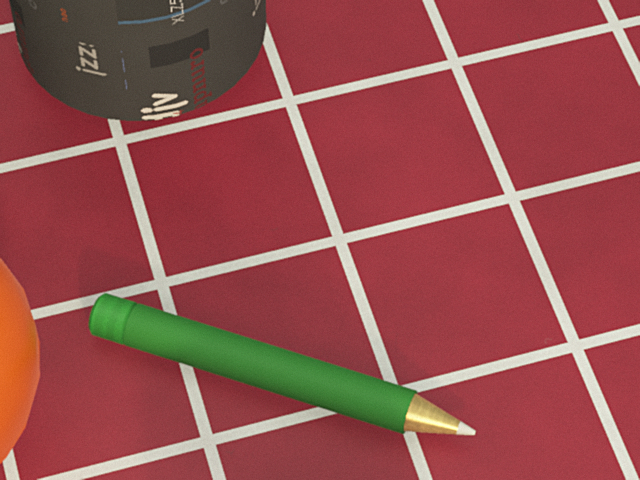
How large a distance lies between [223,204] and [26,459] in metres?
0.10

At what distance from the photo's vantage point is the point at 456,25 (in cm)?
59.3

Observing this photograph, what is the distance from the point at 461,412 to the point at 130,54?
5.29 inches

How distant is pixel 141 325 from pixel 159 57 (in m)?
0.08

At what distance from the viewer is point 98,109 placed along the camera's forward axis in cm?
56.4

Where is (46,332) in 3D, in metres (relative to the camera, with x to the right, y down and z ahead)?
(-0.075, 0.025, 0.533)

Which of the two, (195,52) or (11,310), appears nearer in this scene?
(11,310)

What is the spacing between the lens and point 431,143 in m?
0.57

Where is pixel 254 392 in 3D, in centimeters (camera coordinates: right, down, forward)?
(-1.8, 4.1, 52.2)

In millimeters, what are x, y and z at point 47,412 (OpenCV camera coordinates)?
(-72, 46, 519)

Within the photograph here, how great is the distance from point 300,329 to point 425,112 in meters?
0.08

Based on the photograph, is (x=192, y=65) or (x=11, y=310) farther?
(x=192, y=65)

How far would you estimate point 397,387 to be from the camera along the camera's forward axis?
51.0 centimetres

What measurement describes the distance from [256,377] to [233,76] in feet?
0.33

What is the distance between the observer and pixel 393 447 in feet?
1.68

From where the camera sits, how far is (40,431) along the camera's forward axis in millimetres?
515

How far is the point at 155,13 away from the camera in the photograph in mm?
528

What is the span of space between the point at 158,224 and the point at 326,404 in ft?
0.26

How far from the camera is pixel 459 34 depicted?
591 mm

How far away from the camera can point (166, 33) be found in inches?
21.10
